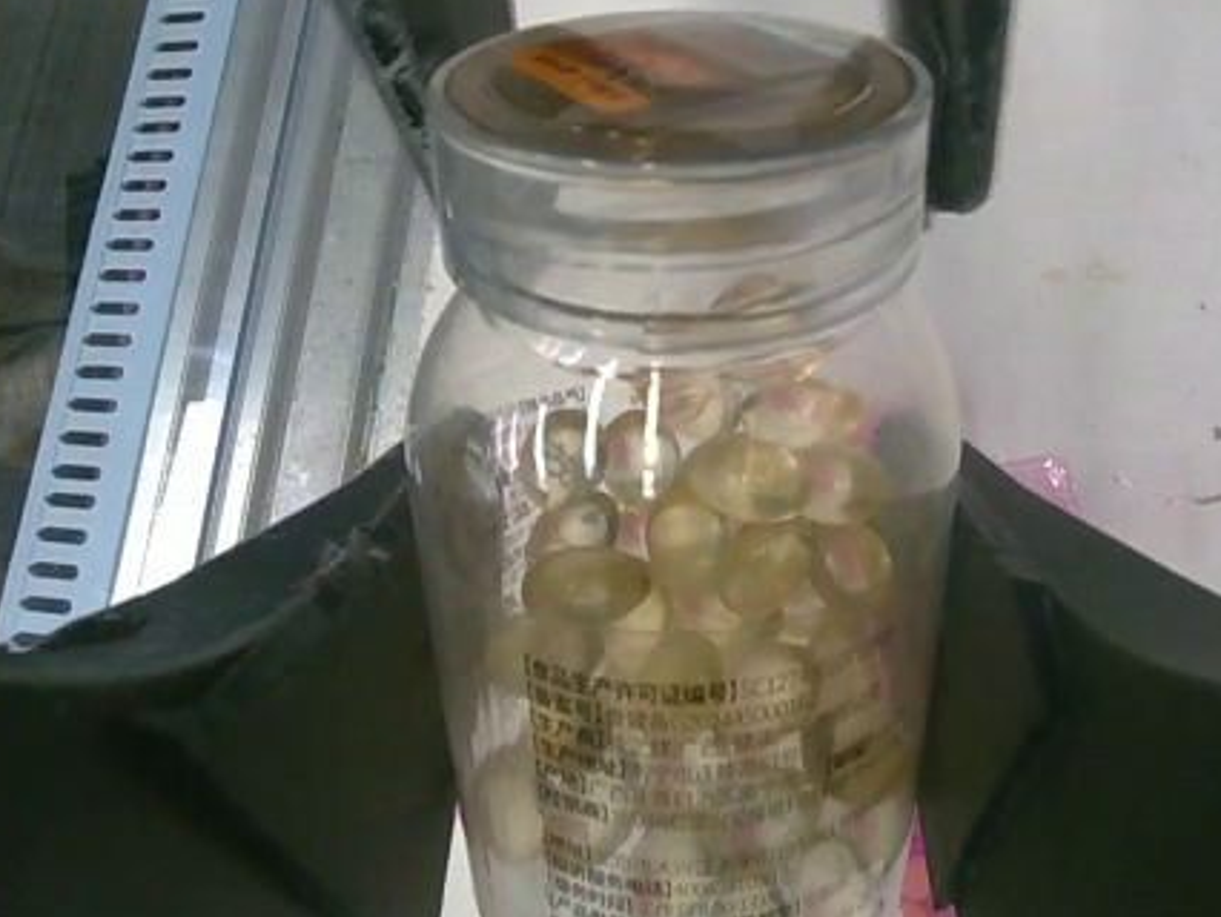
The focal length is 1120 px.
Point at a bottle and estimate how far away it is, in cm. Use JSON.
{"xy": [686, 399], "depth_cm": 8.1}
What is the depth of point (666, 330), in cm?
7.9
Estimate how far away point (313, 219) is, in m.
0.37
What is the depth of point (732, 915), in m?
0.10
